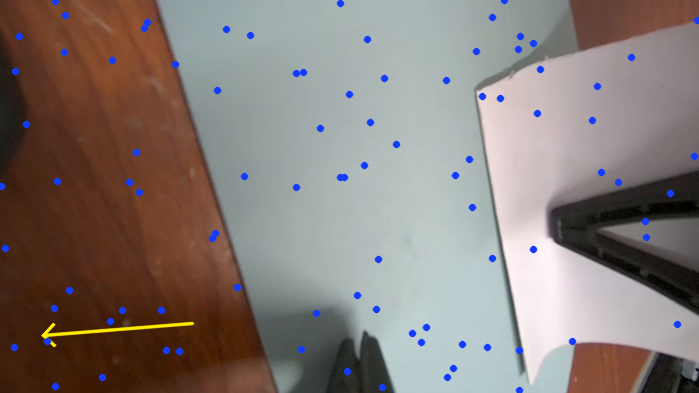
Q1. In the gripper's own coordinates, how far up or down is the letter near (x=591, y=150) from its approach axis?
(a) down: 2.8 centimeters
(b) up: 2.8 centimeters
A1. (b)

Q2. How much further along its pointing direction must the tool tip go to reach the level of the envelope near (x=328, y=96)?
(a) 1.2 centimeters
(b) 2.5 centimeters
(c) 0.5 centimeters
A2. (b)

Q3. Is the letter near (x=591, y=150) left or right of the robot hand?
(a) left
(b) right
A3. (b)

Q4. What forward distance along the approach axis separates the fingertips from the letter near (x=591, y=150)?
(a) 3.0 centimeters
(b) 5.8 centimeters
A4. (b)

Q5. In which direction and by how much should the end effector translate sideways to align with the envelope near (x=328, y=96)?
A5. Left: 0.7 centimeters.

